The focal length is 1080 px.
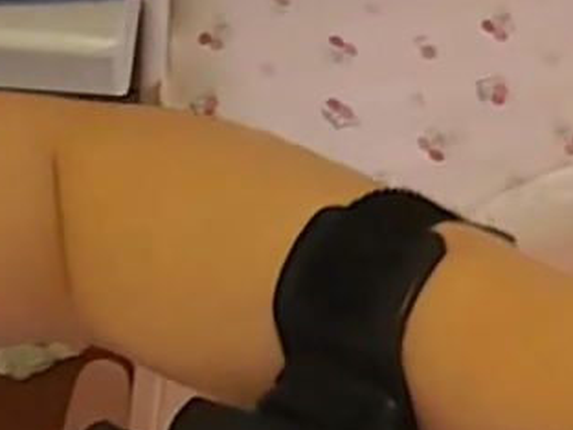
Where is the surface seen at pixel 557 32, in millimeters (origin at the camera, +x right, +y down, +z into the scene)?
(281, -192, 1156)

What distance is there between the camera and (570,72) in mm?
1139

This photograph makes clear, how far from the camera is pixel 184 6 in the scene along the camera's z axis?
115.5cm

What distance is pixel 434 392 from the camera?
0.248 m

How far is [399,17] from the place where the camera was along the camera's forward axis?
3.747ft

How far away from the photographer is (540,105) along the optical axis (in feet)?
3.680

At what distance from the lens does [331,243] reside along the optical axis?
27.5cm

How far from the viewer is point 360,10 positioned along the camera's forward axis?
114.9 cm

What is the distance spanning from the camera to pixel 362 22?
1.139m

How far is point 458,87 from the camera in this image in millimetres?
1119
